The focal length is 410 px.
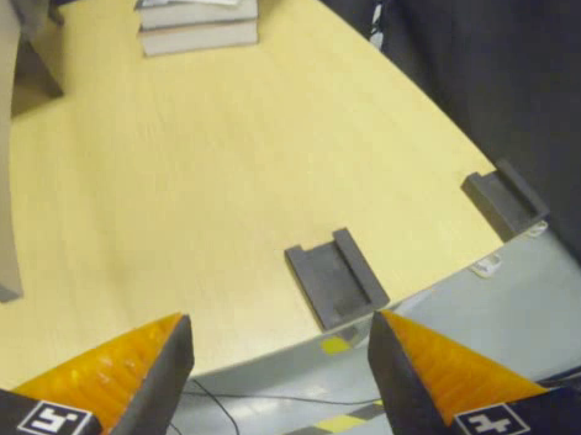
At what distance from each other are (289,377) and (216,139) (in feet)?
2.774

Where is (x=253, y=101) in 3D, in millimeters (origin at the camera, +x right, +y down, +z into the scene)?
(-40, -144, 418)

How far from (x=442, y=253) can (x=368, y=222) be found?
7.1 centimetres

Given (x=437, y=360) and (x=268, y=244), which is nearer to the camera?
(x=437, y=360)

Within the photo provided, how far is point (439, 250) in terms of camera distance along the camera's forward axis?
321 mm

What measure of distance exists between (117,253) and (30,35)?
29.5cm

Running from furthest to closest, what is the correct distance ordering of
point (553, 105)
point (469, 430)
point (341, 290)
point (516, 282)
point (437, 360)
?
1. point (516, 282)
2. point (553, 105)
3. point (341, 290)
4. point (437, 360)
5. point (469, 430)

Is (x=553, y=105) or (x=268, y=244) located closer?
(x=268, y=244)

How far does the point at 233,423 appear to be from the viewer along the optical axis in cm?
92.9

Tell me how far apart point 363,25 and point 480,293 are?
985mm

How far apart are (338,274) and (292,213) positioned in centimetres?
7.5

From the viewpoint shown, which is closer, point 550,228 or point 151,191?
point 151,191

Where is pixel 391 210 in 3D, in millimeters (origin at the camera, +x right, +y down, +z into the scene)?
(89, -6, 344)

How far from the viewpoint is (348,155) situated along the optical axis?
376mm

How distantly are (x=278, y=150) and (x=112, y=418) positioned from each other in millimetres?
328

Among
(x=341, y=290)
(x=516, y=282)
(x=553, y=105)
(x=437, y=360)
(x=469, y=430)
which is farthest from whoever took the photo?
(x=516, y=282)

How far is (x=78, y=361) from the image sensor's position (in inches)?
4.02

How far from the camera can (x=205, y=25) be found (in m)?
0.449

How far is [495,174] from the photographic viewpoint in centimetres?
34.4

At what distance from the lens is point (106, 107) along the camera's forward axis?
41.5 cm

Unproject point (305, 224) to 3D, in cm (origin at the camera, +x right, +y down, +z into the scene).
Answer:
(1.3, 0.7, 33.6)

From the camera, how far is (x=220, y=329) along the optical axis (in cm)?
28.7

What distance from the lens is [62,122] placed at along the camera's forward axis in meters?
0.402
